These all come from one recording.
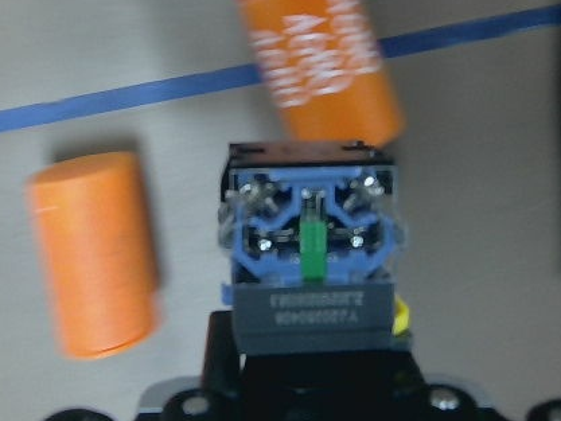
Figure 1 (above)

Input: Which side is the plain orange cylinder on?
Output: left
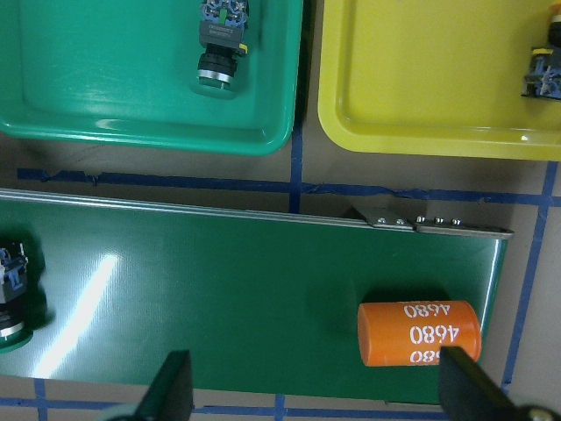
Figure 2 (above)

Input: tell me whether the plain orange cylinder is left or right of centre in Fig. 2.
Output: right
